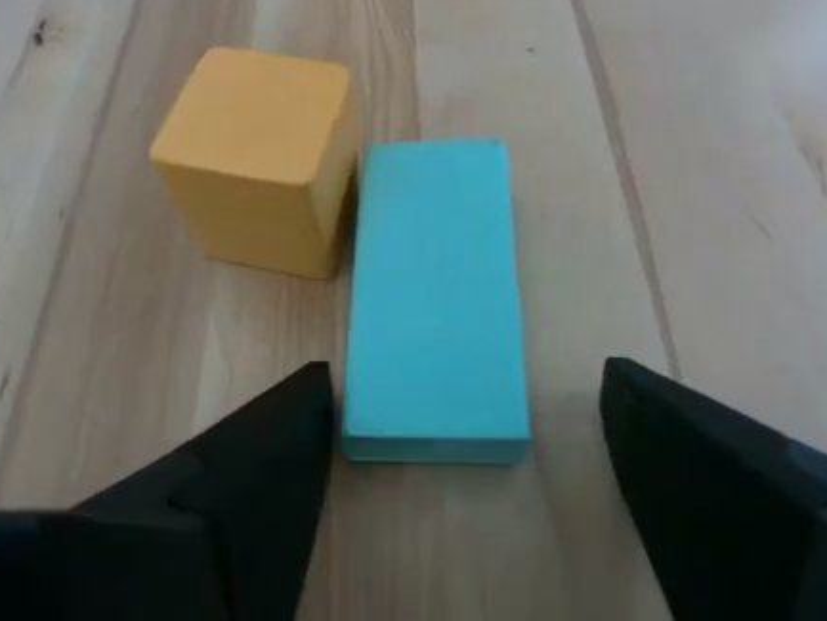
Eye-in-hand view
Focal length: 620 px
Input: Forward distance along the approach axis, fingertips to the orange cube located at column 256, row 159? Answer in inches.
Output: 0.3 inches
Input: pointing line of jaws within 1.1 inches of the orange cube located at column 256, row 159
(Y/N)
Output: N
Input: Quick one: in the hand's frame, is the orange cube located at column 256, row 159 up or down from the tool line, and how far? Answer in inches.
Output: up: 1.6 inches
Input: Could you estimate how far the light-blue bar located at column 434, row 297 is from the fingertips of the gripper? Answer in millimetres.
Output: 18 millimetres
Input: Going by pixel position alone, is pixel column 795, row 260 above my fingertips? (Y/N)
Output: Y
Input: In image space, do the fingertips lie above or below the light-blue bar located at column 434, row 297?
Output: below
